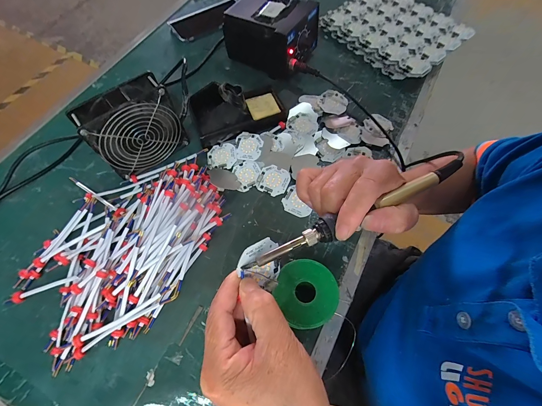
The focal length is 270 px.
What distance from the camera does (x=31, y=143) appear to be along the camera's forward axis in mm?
452

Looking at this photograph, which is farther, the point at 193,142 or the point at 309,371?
the point at 193,142

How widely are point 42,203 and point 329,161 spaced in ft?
1.469

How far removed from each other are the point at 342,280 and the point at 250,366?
0.704 ft

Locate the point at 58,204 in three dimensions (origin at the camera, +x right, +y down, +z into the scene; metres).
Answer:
(-0.322, 0.003, 0.402)

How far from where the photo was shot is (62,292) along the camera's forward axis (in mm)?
337

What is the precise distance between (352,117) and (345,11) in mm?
263

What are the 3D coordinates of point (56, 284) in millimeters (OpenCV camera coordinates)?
(-274, 104, 340)

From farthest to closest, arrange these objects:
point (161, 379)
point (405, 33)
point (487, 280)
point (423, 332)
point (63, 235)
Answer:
point (405, 33), point (63, 235), point (161, 379), point (423, 332), point (487, 280)

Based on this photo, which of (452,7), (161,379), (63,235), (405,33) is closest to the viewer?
(161,379)

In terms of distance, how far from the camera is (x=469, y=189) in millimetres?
354

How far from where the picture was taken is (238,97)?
40.4 cm

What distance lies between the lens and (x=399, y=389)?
0.253m

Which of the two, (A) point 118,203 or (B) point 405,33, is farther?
(B) point 405,33

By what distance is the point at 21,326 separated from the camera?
329 millimetres

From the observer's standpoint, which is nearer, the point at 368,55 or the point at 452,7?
the point at 368,55

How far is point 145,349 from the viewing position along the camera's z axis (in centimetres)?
31.7

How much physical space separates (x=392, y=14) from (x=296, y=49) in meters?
0.250

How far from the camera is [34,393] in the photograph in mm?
299

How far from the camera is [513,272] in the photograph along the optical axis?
19.9cm

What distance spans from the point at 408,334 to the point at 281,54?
17.92 inches

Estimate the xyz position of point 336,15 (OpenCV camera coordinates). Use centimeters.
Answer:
(13.6, -38.9, 55.2)

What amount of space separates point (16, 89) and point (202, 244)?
1.958 metres
